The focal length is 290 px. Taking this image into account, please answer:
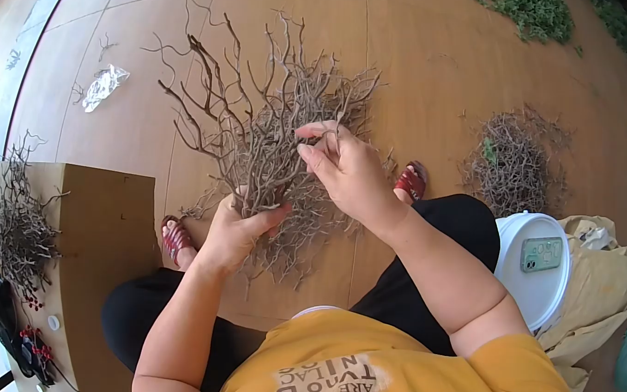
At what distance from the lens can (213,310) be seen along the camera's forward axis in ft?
1.116

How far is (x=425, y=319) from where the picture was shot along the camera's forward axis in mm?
375

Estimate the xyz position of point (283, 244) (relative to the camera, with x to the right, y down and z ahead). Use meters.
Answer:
(-0.084, 0.140, 0.806)

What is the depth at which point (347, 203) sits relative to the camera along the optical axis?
0.294m

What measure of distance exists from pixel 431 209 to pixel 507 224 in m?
0.317

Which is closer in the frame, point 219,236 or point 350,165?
point 350,165

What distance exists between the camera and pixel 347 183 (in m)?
0.290

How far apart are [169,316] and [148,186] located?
1.171 ft

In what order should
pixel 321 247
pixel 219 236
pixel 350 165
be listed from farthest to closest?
pixel 321 247, pixel 219 236, pixel 350 165

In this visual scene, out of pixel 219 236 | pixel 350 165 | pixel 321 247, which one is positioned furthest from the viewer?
pixel 321 247

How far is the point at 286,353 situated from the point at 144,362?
0.651ft

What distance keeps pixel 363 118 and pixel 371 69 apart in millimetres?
178

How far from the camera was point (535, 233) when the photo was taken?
0.518 meters

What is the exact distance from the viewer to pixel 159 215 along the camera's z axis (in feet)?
2.602

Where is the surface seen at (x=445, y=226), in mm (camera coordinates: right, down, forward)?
(201, 44, 397)

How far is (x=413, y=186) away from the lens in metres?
0.789

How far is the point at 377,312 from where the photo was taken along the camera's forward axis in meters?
0.422

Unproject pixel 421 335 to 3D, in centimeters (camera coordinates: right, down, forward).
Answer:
(16.6, 21.0, 37.4)

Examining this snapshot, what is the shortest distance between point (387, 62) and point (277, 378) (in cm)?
93.3

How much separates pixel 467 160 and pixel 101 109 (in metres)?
1.305

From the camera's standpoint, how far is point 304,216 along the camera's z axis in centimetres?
79.7
